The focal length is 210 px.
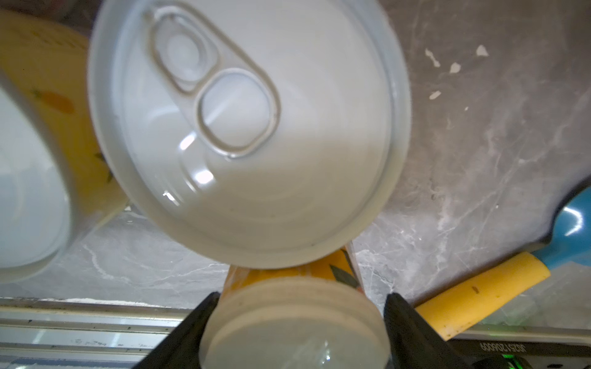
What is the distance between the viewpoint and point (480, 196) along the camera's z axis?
0.133 metres

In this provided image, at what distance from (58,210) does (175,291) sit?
124 mm

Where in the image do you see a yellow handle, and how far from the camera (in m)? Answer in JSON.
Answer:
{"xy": [479, 288], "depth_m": 0.149}

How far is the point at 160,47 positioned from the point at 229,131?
21 millimetres

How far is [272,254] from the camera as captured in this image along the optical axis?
0.224 feet

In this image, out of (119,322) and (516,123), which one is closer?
(516,123)

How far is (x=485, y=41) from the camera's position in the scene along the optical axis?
0.323 ft

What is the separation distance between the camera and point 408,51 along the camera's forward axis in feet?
0.326

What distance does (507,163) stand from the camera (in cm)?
12.4

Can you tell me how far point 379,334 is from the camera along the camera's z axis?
0.223 feet

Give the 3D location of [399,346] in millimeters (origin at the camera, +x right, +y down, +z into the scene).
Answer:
(40, 62, 86)

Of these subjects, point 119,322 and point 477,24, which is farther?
point 119,322

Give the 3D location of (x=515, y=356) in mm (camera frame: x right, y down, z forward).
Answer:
(191, 144, 186)

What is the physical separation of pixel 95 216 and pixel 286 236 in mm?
60

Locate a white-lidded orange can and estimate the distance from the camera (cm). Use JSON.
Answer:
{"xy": [294, 326], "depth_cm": 6.0}

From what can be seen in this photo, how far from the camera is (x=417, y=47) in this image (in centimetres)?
9.9

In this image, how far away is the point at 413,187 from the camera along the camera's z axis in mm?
129

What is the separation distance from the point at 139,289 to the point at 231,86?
18.0 cm

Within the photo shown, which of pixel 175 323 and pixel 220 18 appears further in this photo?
pixel 175 323
